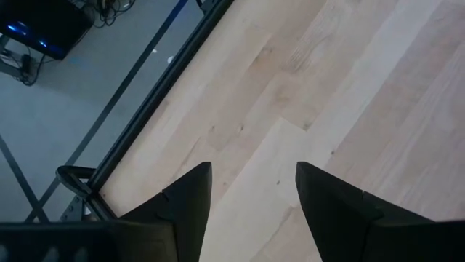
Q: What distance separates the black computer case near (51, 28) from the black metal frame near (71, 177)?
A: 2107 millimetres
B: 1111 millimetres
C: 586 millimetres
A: A
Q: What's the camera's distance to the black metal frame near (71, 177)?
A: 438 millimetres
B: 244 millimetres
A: A
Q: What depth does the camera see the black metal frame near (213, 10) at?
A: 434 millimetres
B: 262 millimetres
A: A
